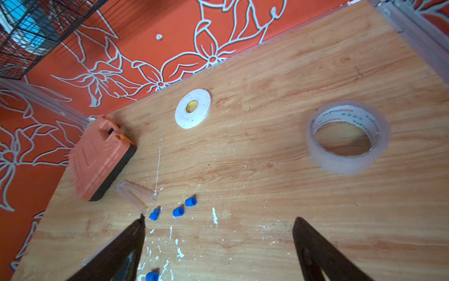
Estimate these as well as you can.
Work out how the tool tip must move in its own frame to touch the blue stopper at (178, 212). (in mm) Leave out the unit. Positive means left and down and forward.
[85, 181, 158]
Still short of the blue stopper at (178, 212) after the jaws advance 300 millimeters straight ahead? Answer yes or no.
No
